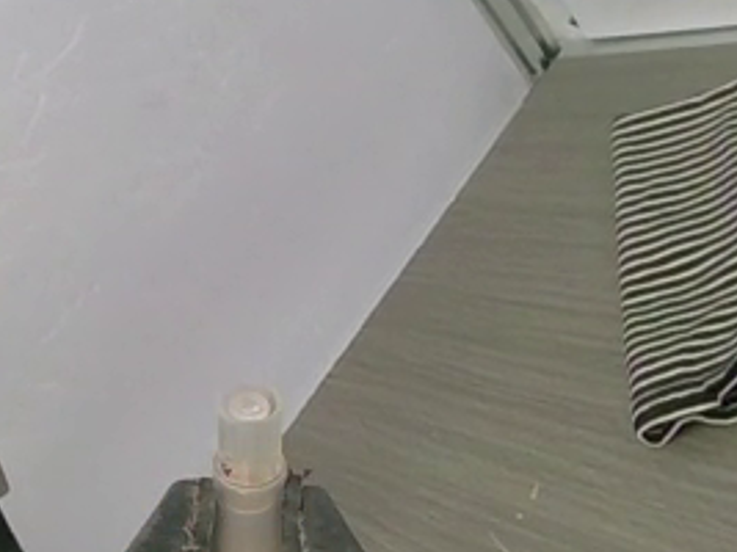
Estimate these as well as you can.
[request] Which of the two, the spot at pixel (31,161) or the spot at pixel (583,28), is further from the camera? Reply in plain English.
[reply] The more distant is the spot at pixel (583,28).
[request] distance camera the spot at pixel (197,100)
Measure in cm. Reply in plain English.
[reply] 81.5cm, roughly.
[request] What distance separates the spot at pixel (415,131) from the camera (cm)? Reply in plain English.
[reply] The depth is 93.8cm.
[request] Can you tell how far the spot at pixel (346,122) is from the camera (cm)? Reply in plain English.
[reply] 89.6cm.
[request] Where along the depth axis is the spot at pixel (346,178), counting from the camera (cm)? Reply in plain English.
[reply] Looks like 90.2cm.
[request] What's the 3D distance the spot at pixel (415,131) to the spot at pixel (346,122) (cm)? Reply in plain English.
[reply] Straight line: 7.1cm.
